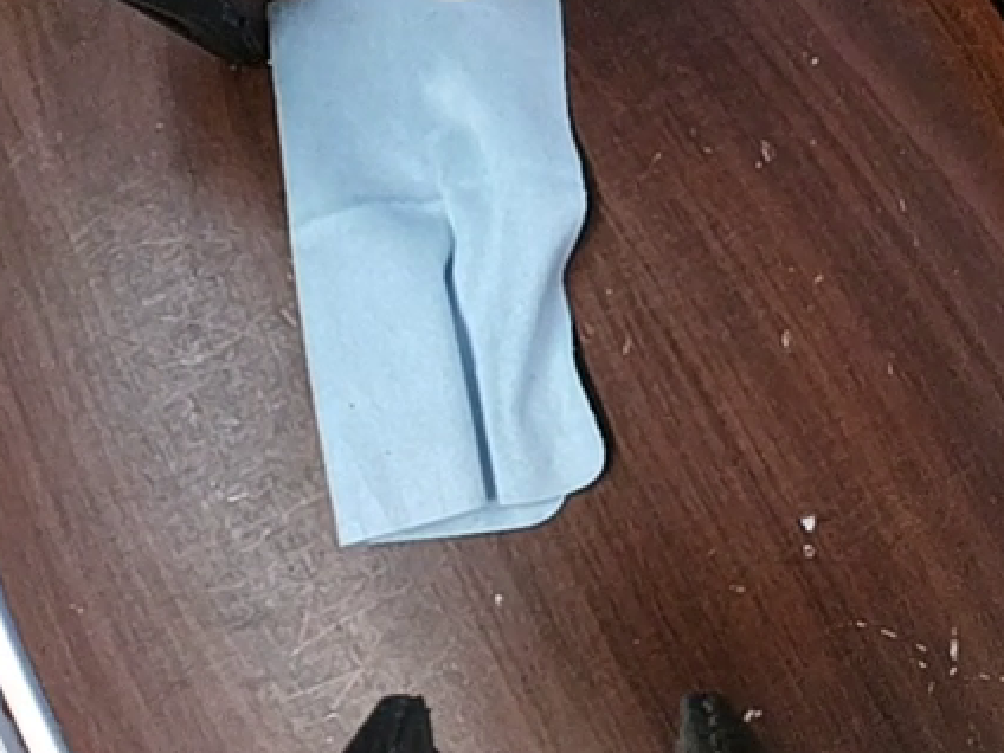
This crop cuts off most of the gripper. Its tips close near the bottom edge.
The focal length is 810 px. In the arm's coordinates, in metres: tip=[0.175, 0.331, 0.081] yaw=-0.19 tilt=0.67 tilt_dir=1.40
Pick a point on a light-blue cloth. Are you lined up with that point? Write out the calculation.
Light-blue cloth: pixel (436, 185)
Spot straight below the gripper: (557, 642)
Offset right in the picture ≈ -0.026 m
Offset up in the picture ≈ 0.102 m
Picture right, in the arm's axes = (cos(yaw), sin(yaw)) = (cos(-0.19), sin(-0.19)) = (0.982, -0.189)
Picture up, in the arm's axes = (-sin(yaw), cos(yaw)) = (0.189, 0.982)
Move = offset right × picture right + offset up × picture up = -0.026 × (0.982, -0.189) + 0.102 × (0.189, 0.982) = (-0.006, 0.105) m
Target = tip + move = (0.175, 0.331) + (-0.006, 0.105) = (0.169, 0.436) m
Length of the move = √((-0.006)² + 0.105²) = 0.105 m
Lined up (within 0.02 m)? 0.105 ≥ 0.02, so no
